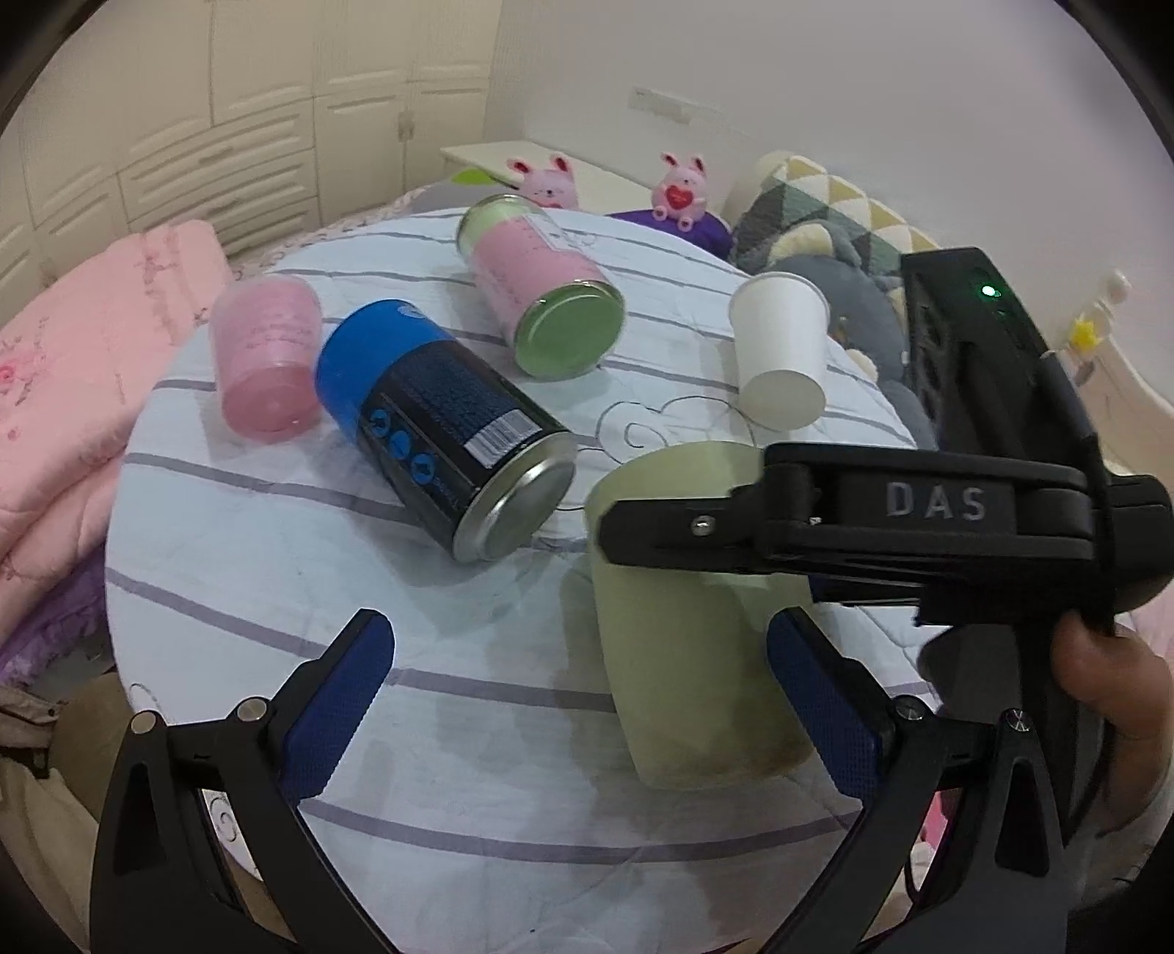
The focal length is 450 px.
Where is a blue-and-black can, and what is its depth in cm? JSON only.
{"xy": [462, 445], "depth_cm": 14.3}
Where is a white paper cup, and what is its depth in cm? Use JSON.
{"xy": [780, 312], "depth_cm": 24.2}
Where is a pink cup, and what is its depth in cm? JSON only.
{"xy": [266, 323], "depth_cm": 16.6}
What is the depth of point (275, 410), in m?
0.175
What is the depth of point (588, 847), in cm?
11.7
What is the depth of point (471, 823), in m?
0.117
